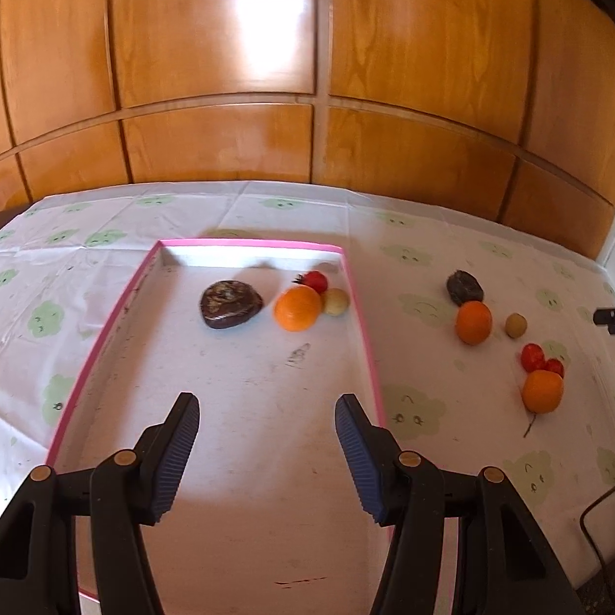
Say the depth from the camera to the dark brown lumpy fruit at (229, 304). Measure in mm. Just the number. 226
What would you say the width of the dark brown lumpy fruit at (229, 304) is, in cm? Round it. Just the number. 5
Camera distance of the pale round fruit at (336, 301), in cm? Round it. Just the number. 24
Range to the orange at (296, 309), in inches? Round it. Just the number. 9
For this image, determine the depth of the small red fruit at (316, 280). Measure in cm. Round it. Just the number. 25
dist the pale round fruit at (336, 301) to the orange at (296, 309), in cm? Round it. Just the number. 4
